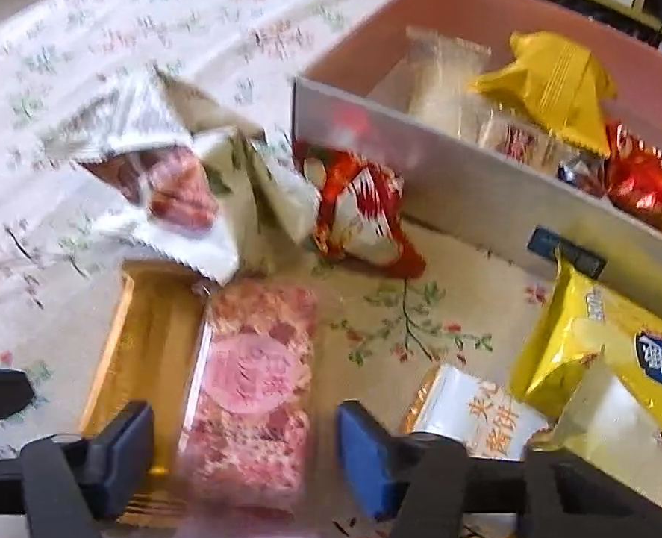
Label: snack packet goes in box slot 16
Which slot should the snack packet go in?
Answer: The snack packet should go in box slot 16.
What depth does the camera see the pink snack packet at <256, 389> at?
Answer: 151 millimetres.
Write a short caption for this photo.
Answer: A robot gripper reaches over wrapped snacks beside an open box on a floral tablecloth.
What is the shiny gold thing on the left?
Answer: A shallow gold tray
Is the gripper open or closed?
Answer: It's open.
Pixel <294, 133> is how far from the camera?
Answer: 236 millimetres.
